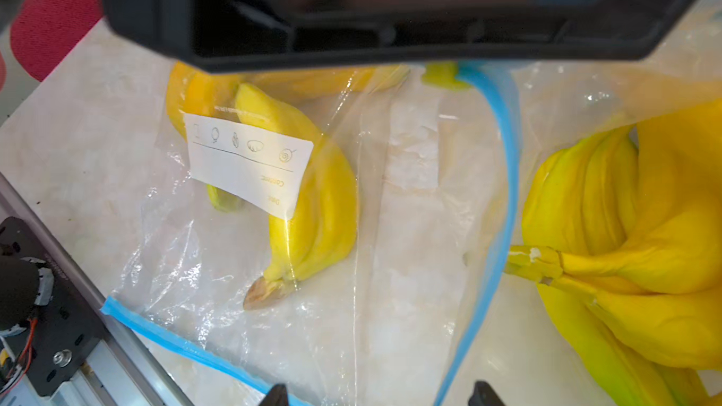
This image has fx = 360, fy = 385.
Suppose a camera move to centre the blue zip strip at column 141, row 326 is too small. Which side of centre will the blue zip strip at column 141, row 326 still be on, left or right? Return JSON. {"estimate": "left"}
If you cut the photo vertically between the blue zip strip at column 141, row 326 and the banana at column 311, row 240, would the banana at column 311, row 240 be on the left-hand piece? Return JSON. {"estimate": "no"}
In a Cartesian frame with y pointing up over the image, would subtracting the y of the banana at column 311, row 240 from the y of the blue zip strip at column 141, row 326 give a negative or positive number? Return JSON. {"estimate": "negative"}
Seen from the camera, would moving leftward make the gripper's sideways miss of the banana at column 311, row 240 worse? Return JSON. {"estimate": "no"}
